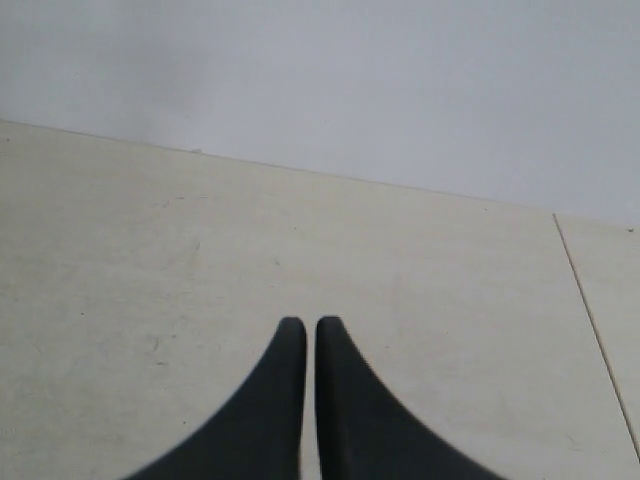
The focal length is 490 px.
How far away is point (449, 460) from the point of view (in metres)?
0.06

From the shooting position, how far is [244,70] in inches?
27.91

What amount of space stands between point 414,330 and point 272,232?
0.777 feet

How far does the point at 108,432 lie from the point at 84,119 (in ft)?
1.74

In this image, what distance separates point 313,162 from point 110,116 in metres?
0.33

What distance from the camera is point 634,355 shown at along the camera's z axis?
1.946 feet

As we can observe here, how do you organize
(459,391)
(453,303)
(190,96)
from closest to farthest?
1. (459,391)
2. (453,303)
3. (190,96)

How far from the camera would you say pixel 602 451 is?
49.7cm

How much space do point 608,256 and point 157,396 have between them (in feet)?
2.10

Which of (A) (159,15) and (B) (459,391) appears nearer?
(B) (459,391)

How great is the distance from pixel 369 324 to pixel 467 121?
328 millimetres

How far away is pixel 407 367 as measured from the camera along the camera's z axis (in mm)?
550

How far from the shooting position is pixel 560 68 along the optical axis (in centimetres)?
63.9

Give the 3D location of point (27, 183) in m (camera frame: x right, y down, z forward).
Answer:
(-0.422, -0.052, 0.721)

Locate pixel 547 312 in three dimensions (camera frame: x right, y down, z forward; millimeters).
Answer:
(291, 119, 632)

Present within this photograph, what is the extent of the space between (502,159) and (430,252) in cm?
18.5

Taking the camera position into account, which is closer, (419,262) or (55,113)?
(419,262)

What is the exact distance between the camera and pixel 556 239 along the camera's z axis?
2.441 ft

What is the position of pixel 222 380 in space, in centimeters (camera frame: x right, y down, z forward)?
(-10.1, 16.9, 51.8)

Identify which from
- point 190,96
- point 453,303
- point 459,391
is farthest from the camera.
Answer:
point 190,96

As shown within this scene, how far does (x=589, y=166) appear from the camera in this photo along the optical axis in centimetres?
72.4

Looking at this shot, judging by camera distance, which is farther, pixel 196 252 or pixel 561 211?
pixel 561 211

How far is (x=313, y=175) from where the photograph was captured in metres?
0.80
